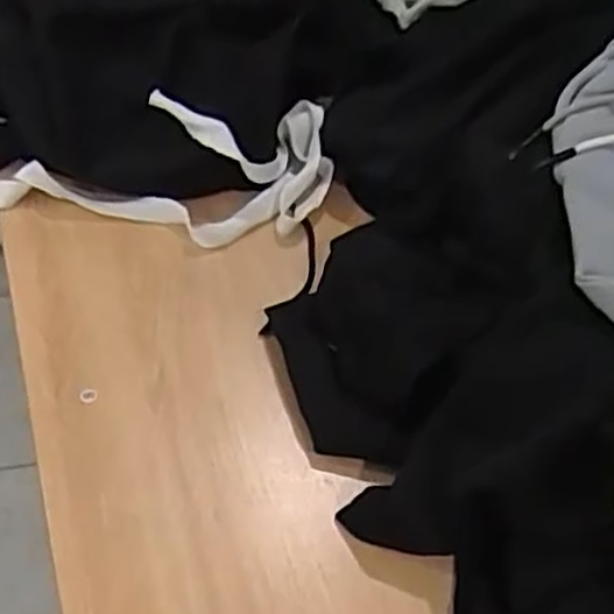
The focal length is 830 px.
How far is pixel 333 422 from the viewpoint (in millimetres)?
521

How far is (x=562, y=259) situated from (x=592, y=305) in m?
0.05

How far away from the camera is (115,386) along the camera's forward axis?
21.21 inches

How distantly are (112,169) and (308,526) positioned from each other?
1.102ft

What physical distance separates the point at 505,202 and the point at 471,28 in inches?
8.77

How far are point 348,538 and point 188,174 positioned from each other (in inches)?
12.72

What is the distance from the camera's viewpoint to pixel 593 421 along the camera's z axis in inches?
16.81

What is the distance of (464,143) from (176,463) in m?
0.32

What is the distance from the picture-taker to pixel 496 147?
609mm

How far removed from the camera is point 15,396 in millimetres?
1348

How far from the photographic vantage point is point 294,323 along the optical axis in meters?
0.57

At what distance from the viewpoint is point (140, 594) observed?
0.44m

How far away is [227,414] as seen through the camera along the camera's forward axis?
53.2 cm

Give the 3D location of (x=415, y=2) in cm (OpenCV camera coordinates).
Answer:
(9.6, -27.2, 82.1)

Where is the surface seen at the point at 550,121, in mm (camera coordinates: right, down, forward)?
(152, -112, 560)

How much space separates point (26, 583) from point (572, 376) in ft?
3.22

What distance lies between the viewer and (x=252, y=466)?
1.669 feet

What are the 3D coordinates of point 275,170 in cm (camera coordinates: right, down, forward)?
(-2.7, -10.1, 66.0)
